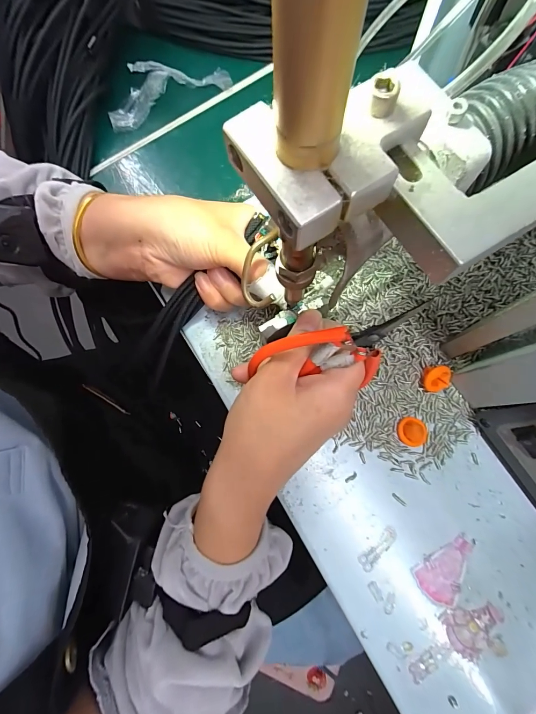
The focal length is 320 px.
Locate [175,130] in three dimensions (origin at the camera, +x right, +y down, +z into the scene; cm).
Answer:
(-9.1, -22.3, 31.3)

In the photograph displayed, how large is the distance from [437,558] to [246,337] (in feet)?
0.650

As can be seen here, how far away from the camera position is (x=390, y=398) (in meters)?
0.231

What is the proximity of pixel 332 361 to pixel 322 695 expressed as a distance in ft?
2.665

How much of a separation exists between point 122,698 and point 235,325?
0.799 ft

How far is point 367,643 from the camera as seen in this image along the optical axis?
198mm

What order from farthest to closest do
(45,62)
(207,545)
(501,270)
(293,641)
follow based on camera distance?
(293,641), (45,62), (501,270), (207,545)

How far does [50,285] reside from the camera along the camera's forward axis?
0.832ft

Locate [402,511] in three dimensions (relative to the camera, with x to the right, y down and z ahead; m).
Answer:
(0.091, 0.104, 0.215)

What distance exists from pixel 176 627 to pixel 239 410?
135mm

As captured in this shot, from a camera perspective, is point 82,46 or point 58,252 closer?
point 58,252

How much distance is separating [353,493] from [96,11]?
45.1cm

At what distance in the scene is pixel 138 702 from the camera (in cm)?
18.6

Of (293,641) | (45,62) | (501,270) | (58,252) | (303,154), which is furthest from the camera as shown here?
(293,641)

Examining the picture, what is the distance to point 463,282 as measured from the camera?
0.245 metres

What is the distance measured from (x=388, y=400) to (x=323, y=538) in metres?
0.105

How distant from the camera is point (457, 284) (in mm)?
245

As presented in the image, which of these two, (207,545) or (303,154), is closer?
(303,154)

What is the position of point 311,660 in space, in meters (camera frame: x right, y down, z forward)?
(0.056, 0.389, 0.409)

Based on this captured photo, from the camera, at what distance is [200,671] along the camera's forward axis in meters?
0.175

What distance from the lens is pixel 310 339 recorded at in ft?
0.536

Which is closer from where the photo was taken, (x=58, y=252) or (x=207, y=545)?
(x=207, y=545)

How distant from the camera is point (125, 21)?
332mm
